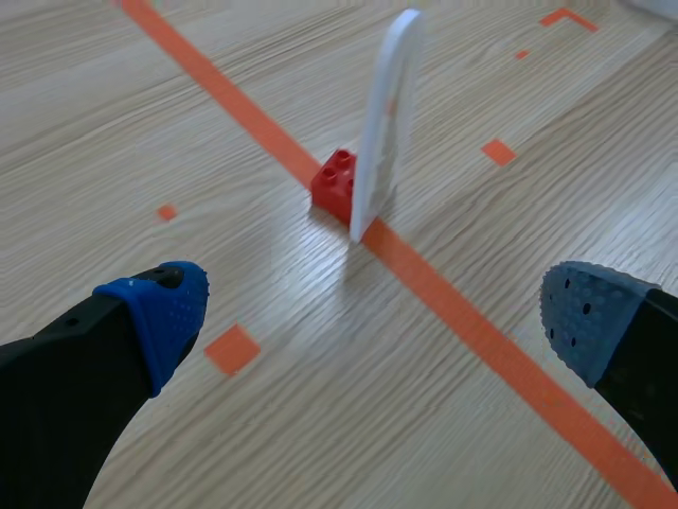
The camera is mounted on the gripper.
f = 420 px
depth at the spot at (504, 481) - 18.3 centimeters
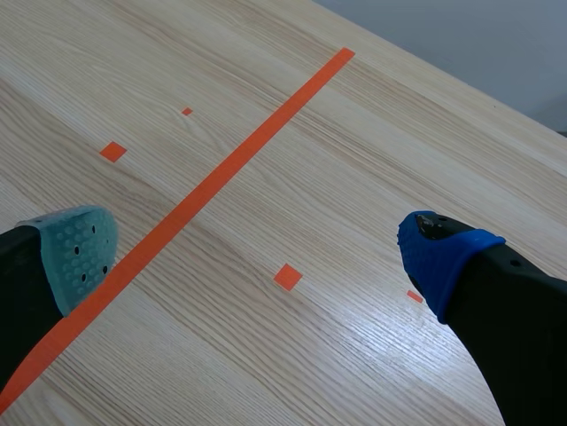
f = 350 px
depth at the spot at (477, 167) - 41.4 centimeters
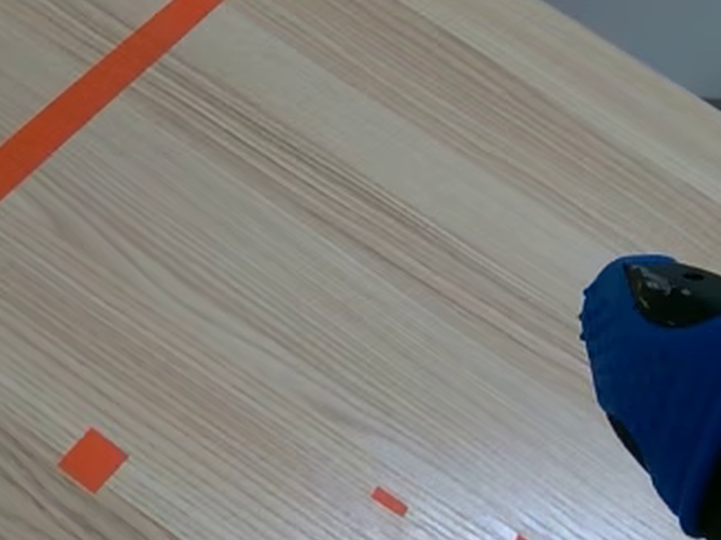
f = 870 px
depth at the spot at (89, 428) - 33.6 centimeters
